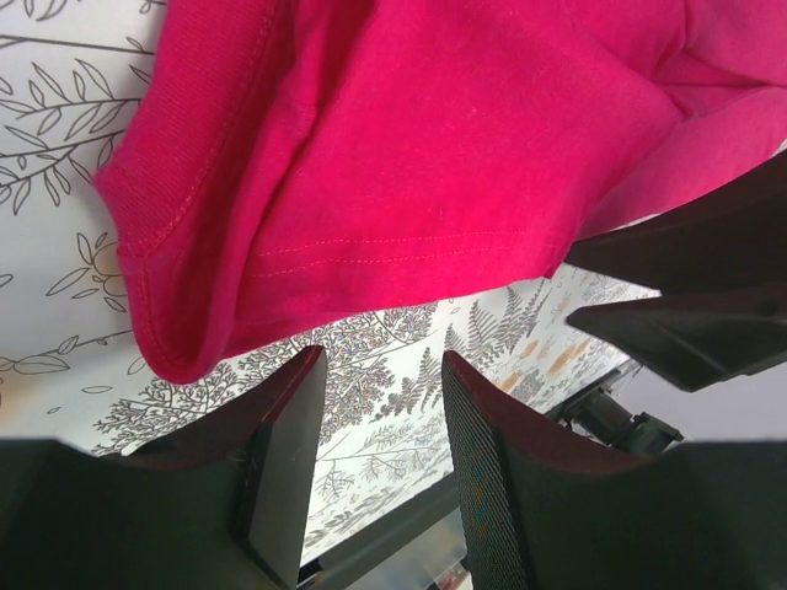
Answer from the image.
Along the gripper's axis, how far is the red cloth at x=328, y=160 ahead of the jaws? 1.9 cm
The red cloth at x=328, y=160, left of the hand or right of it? left
